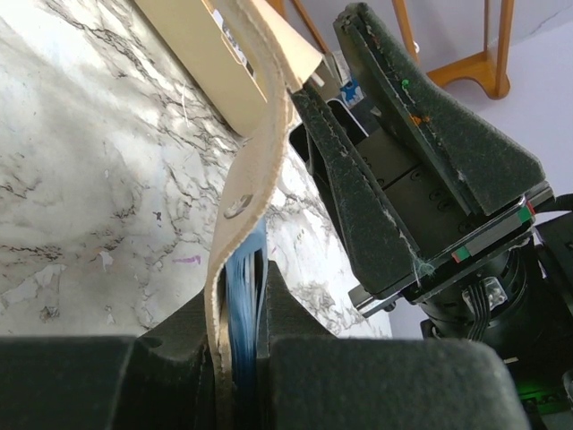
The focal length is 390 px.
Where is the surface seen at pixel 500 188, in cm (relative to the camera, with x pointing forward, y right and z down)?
(12.3, 6.6, -0.8)

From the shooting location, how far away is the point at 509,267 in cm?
18.2

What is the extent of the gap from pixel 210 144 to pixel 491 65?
2.267 ft

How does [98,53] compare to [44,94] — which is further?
[98,53]

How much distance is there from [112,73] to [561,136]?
2.564 ft

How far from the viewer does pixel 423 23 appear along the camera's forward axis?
29.49 inches

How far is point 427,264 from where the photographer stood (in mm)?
134

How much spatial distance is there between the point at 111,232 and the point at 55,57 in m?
0.088

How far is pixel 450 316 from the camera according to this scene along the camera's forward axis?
0.637 ft

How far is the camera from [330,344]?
3.3 cm

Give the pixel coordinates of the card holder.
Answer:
(247,193)

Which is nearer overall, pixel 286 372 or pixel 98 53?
pixel 286 372

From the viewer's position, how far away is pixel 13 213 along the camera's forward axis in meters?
0.143

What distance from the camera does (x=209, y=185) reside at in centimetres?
27.5

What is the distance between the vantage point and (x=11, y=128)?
0.494 feet

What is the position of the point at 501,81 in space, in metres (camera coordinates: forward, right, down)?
(0.742, 0.402, -0.249)

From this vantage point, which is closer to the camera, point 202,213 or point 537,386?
point 537,386

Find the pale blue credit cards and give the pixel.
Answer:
(247,278)

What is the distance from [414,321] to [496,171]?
0.655 m
